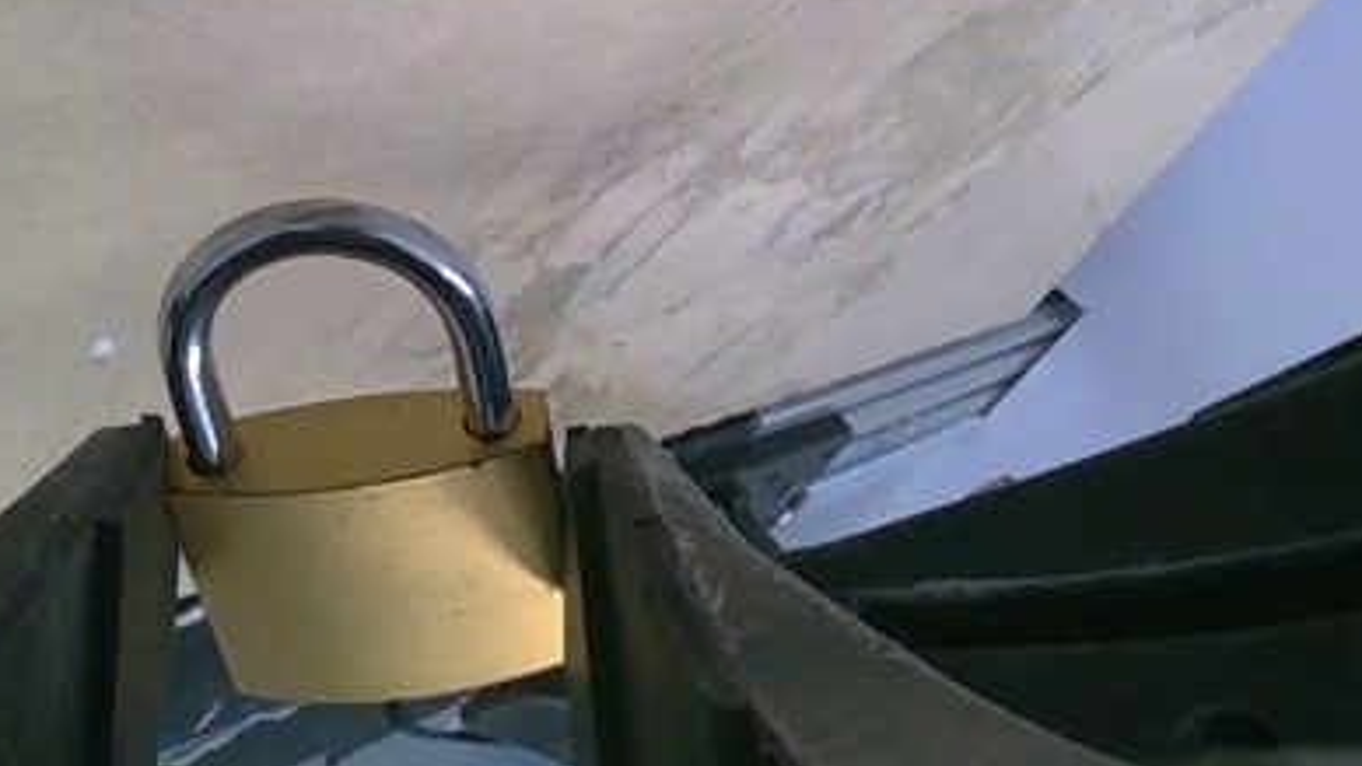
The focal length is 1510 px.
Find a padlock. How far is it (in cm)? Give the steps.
Location: (358, 508)
Edges: (174, 458), (552, 441)
Size in the image = √((552 − 174)² + (458 − 441)²) = 378 px
Actual size ≈ 3.4 cm
Distance = focal length × actual size / size in the image = 1510 × 3.4 / 378 = 13.6 cm
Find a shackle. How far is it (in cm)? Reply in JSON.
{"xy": [400, 246], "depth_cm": 12.6}
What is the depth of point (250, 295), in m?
0.266
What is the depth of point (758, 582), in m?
0.101
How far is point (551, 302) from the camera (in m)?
0.353
